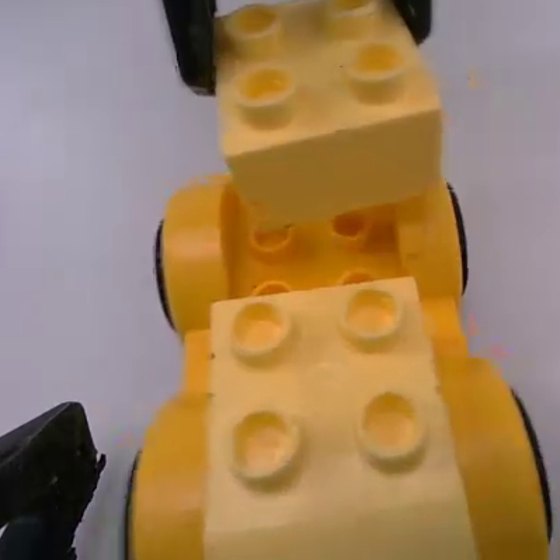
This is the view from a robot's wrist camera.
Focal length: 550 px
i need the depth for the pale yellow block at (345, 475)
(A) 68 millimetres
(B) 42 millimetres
(A) 68 millimetres
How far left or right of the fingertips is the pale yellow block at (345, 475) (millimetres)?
Left by 2 millimetres.
